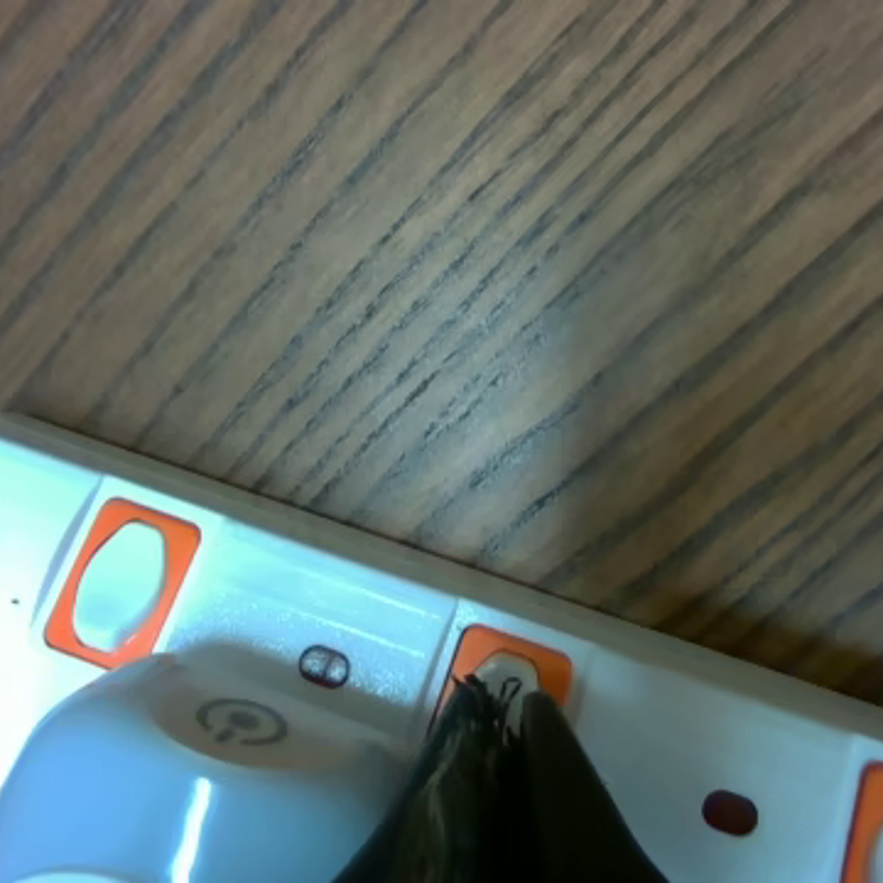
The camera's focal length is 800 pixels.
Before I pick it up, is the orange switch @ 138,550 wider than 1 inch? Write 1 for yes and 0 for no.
0
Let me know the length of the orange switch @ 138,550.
~0.9 inches
